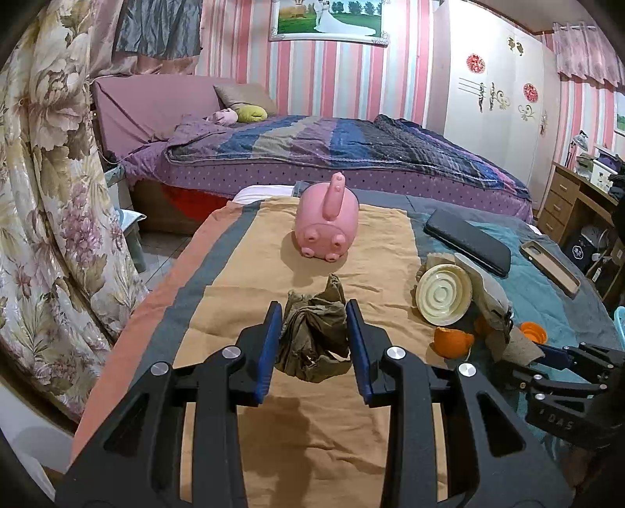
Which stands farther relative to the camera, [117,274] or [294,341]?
[117,274]

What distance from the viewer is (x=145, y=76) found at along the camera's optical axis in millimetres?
1000

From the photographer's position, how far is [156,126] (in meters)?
1.209

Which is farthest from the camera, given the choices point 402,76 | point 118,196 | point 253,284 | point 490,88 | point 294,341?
point 402,76

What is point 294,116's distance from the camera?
2.023 m

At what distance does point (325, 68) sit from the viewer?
2128 mm

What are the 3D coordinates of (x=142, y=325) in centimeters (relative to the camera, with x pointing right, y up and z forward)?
(-15.6, -7.0, 17.4)

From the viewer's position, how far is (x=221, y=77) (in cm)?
196.3

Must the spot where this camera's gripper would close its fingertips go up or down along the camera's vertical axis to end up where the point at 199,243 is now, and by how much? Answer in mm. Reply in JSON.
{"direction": "up", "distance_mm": 41}

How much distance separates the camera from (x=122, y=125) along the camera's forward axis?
93.4cm

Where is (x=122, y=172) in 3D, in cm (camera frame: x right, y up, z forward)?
(-94.9, 37.9, 88.5)

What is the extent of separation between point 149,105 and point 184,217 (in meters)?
0.904

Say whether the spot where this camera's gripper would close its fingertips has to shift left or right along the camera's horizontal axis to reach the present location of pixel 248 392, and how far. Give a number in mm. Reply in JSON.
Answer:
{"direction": "left", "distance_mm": 18}

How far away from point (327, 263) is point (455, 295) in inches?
5.70

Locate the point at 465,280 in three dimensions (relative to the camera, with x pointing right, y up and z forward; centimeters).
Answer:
(15.2, -3.1, 20.5)

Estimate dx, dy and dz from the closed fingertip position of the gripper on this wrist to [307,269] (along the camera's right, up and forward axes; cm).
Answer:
(-0.5, 1.3, 13.2)

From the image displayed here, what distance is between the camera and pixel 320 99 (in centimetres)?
234.1

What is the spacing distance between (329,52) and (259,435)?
2.969 meters

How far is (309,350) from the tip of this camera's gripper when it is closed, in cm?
3.4

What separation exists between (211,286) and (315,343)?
0.522ft

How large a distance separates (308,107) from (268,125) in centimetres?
140.5

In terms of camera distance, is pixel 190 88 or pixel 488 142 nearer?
pixel 190 88

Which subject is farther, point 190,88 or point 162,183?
point 190,88

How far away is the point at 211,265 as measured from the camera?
0.828 ft

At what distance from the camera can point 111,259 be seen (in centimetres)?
29.1

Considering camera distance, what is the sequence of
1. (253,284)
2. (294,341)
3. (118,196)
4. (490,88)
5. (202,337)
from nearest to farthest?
(294,341), (202,337), (253,284), (118,196), (490,88)

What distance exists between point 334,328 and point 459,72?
8.199ft
